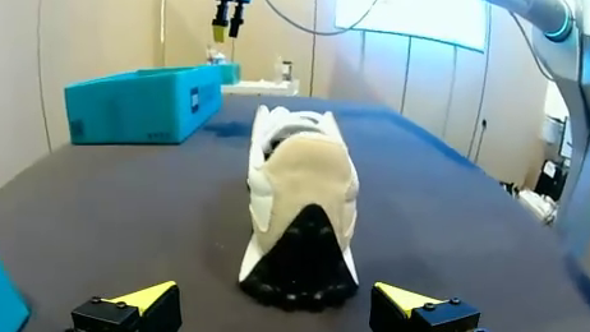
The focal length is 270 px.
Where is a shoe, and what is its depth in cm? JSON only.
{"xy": [303, 181], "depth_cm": 15.5}
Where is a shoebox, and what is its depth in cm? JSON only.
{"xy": [156, 105], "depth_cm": 46.2}
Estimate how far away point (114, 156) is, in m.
0.436
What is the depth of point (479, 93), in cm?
186.2
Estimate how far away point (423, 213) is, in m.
0.308
